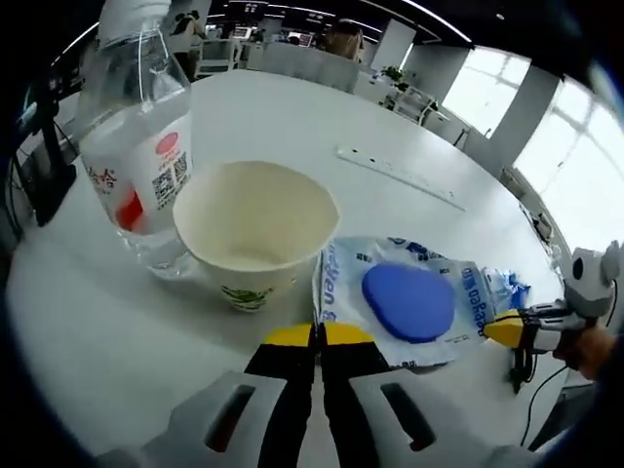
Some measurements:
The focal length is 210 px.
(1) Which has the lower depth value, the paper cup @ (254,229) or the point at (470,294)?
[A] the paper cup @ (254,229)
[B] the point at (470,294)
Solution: A
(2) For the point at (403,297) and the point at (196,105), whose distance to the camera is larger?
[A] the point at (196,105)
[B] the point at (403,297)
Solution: A
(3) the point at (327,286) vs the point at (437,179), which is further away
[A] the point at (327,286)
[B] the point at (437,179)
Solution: B
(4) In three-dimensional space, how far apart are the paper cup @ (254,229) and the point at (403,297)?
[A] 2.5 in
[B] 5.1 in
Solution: B
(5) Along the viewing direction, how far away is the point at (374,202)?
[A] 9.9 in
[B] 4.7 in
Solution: A
